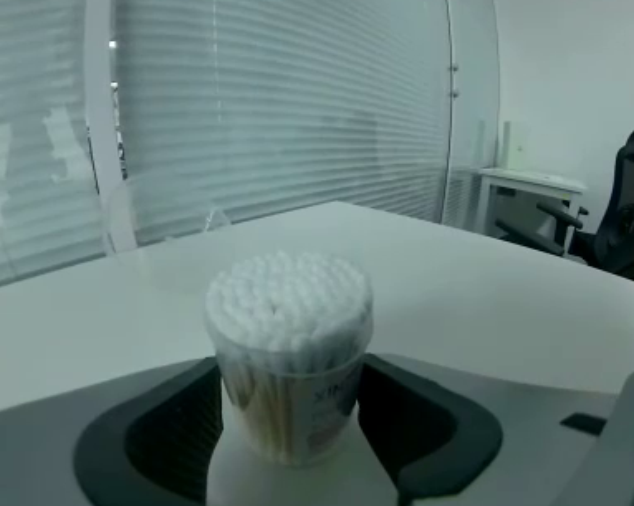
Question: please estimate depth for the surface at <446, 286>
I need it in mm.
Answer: 223 millimeters

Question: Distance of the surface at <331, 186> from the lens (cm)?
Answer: 51.9 centimeters

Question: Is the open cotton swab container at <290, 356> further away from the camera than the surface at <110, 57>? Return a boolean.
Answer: false

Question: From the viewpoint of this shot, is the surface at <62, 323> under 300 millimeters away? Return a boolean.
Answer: true

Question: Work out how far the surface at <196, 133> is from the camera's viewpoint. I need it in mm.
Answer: 308 millimeters

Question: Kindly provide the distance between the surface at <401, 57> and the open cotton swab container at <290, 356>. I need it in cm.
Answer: 77.6 centimeters

